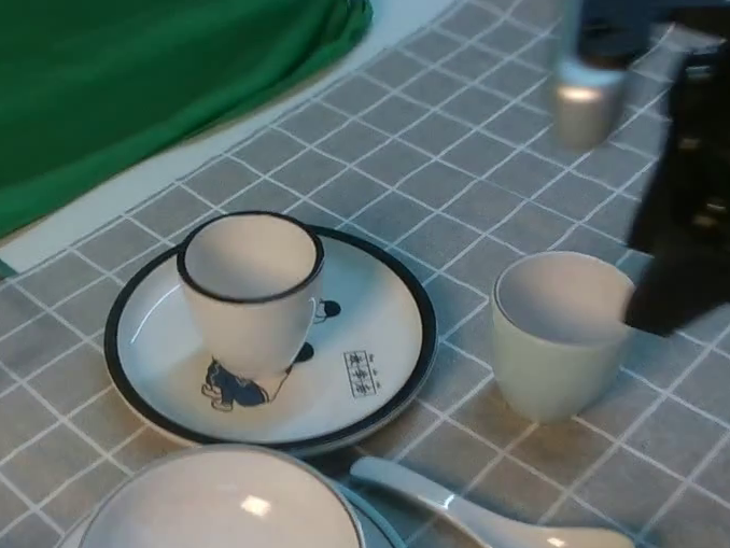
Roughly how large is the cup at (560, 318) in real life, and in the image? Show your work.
True size ≈ 9.0 cm
Edge pixels: (553, 421), (565, 252)
Size in the image = sqrt((565 - 553)^2 + (421 - 252)^2) = 169 px
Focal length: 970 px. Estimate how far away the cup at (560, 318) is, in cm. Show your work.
Distance from the camera = focal length * true size / size in the image = 970 * 9.0 / 169 = 51.7 cm
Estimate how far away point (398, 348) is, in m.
0.56
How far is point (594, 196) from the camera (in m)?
0.67
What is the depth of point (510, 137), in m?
0.72
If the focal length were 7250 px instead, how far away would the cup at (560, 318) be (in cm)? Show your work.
Distance from the camera = focal length * true size / size in the image = 7250 * 9.0 / 169 = 386.1 cm
